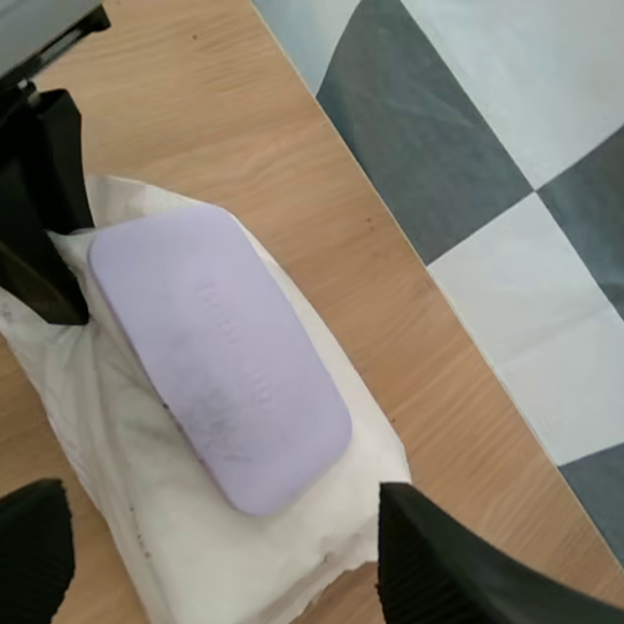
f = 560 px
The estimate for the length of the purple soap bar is 0.117m.
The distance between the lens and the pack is 0.193m.
